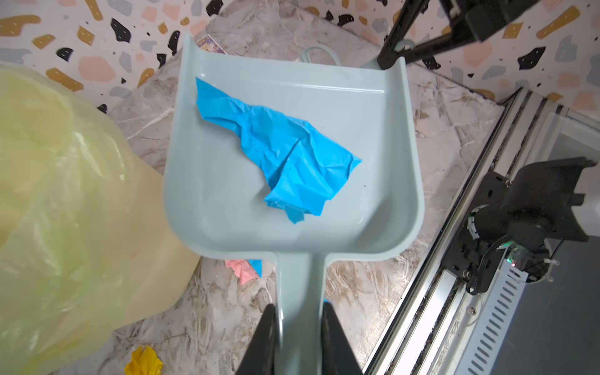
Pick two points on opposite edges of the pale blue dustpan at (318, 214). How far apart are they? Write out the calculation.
Physical span: about 11.4 cm
Opposite edges: (164, 199), (421, 224)
Apparent span = sqrt((421 - 164)^2 + (224 - 199)^2) = 258 px
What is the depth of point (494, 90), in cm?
47.6
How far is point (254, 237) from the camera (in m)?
0.116
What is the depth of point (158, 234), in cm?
24.5
